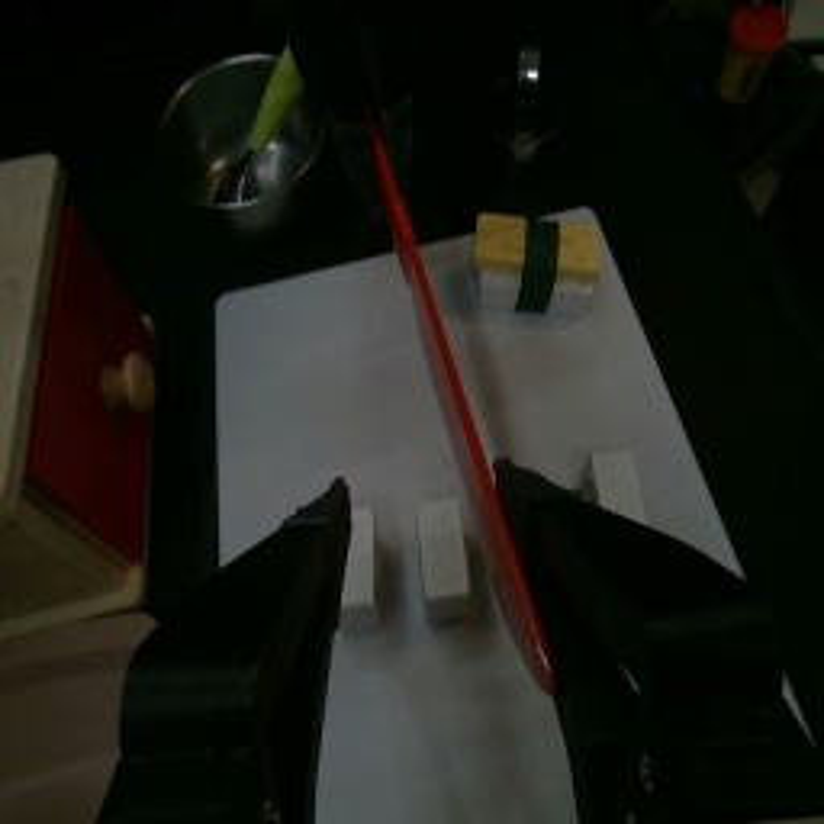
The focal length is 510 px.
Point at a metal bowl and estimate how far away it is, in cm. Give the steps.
Position in the image: (204, 133)
Edges: (185, 85), (301, 201)
Span in the image = √((301 - 185)² + (201 - 85)²) = 164 px
True span ≈ 11.9 cm
Distance from the camera = focal length × true span / span in the image = 510 × 11.9 / 164 = 37.0 cm
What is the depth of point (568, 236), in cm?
31.0
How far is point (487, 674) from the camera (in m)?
0.26
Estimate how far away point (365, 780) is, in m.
0.24
